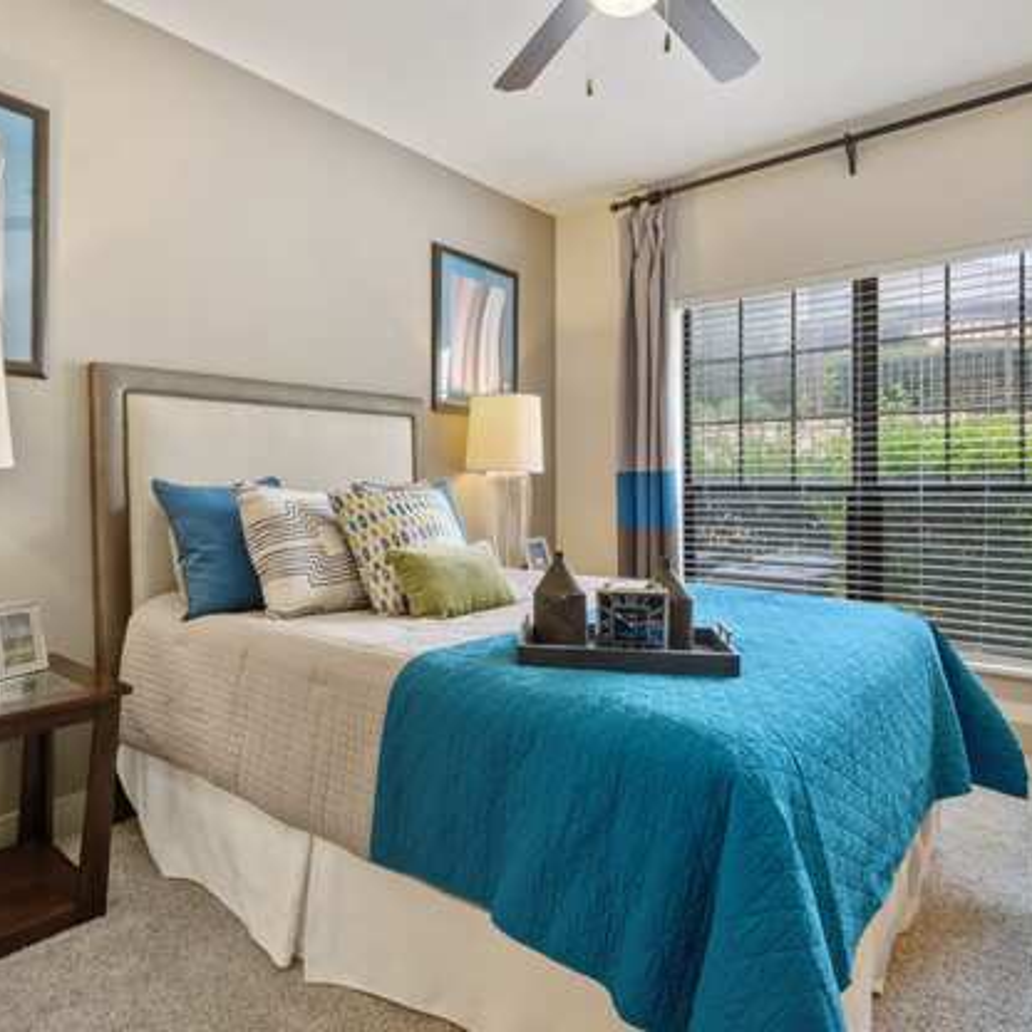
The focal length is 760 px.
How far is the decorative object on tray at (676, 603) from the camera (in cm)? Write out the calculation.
Endpoints: (668, 557), (681, 650)
Real size ≈ 19.9 cm
Size in pixels = √((681 − 668)² + (650 − 557)²) = 94 px
Depth = focal length × real size ÷ size in pixels = 760 × 19.9 ÷ 94 = 160.9 cm
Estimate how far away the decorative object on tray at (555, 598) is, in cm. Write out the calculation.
Endpoints: (558, 551), (558, 645)
Real size ≈ 20.3 cm
Size in pixels = 645 − 551 = 94 px
Depth = focal length × real size ÷ size in pixels = 760 × 20.3 ÷ 94 = 164.1 cm
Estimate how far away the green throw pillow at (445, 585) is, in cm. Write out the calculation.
Endpoints: (398, 589), (506, 571)
Real size ≈ 31.2 cm
Size in pixels = √((506 − 398)² + (589 − 571)²) = 109 px
Depth = focal length × real size ÷ size in pixels = 760 × 31.2 ÷ 109 = 217.5 cm
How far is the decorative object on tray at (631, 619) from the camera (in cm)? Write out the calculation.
Endpoints: (594, 615), (668, 615)
Real size ≈ 15.7 cm
Size in pixels = 668 − 594 = 74 px
Depth = focal length × real size ÷ size in pixels = 760 × 15.7 ÷ 74 = 161.2 cm
